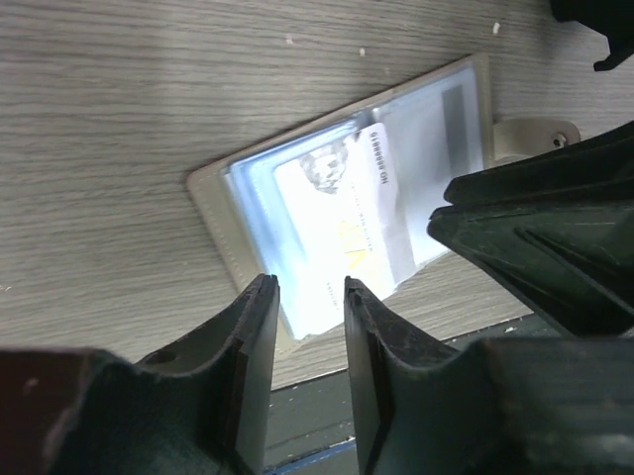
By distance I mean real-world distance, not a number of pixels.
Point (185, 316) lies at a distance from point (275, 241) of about 5.3 cm.
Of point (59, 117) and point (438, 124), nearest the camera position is point (59, 117).
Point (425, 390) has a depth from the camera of 4.6 cm.
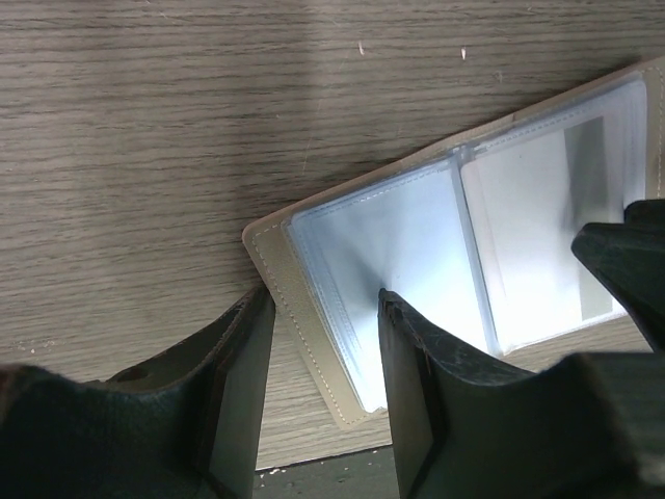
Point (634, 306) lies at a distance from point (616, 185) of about 5.1 cm.
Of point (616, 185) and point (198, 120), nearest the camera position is point (198, 120).
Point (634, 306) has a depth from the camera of 13.1 cm.
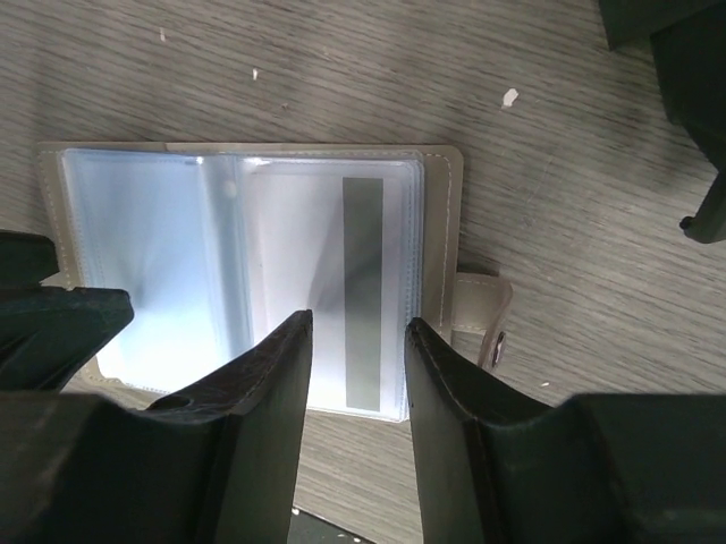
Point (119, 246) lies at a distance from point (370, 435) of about 12.3 cm.
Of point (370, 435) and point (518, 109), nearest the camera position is point (518, 109).
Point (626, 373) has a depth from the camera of 14.7 cm.
